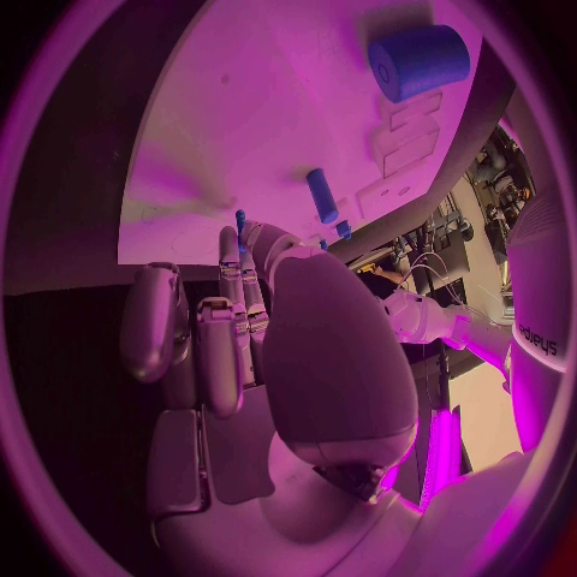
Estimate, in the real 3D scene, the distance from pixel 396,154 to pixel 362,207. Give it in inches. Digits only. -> 4.8
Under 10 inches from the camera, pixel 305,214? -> Yes
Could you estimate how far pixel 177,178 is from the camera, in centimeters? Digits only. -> 9.1
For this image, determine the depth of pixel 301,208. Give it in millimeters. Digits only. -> 194
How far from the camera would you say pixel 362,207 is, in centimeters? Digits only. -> 23.1
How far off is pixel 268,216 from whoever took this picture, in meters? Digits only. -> 0.187
